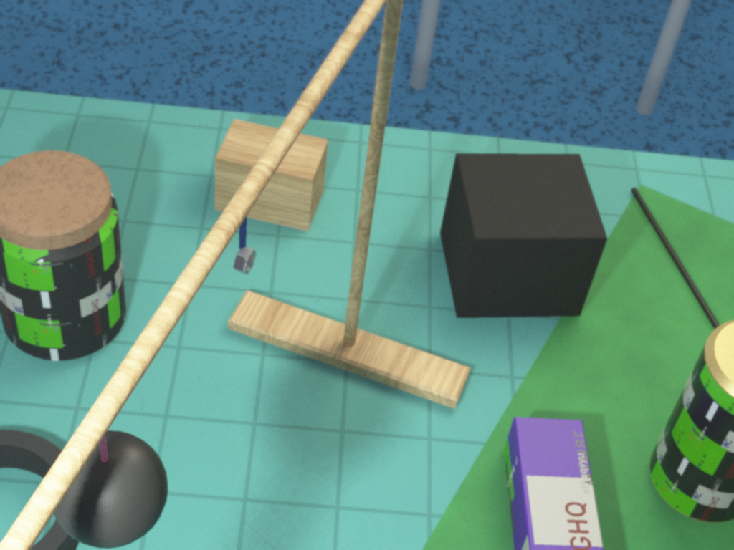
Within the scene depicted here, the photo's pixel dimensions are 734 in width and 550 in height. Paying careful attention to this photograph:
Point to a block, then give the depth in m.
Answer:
(287,185), 0.826 m

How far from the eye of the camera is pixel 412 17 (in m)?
2.075

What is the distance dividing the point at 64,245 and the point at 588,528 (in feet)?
1.116

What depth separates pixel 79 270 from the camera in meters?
0.695

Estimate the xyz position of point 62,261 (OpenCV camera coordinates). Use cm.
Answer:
(-17.7, -0.8, 68.3)

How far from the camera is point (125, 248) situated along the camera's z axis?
32.55 inches

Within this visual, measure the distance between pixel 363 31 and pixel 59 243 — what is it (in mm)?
250

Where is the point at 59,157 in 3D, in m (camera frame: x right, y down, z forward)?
(-0.186, -0.071, 0.711)

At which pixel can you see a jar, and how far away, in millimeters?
(59,256), 682 millimeters

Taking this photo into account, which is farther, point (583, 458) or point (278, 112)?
point (278, 112)

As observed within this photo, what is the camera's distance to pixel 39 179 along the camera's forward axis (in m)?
0.697

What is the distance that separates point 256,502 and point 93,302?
15.8 cm

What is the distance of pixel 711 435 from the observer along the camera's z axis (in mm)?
661

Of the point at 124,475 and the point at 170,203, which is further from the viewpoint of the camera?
the point at 170,203

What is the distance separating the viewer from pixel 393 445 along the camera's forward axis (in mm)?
736

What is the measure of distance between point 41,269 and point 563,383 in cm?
34.1

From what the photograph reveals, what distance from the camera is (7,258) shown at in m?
0.685

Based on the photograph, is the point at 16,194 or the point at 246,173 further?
the point at 246,173

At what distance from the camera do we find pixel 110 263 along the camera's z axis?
716 millimetres
